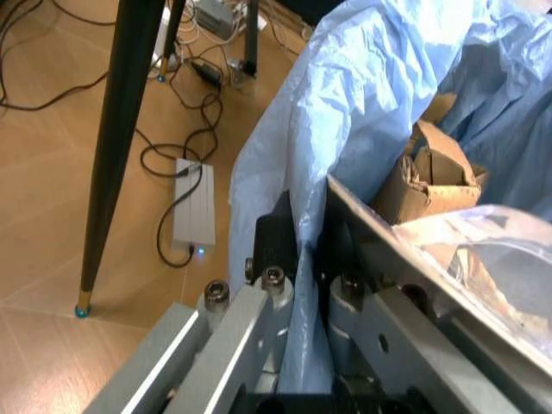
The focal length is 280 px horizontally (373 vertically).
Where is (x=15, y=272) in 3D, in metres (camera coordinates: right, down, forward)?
(-0.612, 0.107, 0.659)

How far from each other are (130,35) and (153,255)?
1.918ft

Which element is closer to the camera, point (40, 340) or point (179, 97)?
point (40, 340)

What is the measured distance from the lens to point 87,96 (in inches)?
37.12

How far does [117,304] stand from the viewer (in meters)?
0.723

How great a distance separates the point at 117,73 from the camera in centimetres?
34.5

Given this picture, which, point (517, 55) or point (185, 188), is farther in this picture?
point (185, 188)

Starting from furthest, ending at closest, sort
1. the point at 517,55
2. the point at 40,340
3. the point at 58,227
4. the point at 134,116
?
1. the point at 58,227
2. the point at 40,340
3. the point at 134,116
4. the point at 517,55

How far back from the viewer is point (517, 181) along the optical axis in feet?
0.547

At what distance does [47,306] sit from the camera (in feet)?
2.159

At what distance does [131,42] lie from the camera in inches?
12.77

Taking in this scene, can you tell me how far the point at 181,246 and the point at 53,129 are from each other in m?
0.472

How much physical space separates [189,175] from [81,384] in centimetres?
51.8

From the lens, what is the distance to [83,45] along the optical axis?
3.359 feet

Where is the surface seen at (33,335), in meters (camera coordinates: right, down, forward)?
(-0.540, 0.208, 0.625)

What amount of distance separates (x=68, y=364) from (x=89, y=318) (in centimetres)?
8.3

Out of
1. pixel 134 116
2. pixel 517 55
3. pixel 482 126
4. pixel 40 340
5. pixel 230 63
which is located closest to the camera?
pixel 517 55

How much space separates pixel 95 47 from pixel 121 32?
0.935 m

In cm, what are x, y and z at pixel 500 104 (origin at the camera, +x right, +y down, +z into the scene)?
(13.0, -4.6, 15.7)

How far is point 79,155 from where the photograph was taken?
2.771 ft

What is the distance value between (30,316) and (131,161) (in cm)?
41.8

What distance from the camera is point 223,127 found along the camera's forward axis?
46.38 inches

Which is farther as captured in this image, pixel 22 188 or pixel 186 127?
pixel 186 127
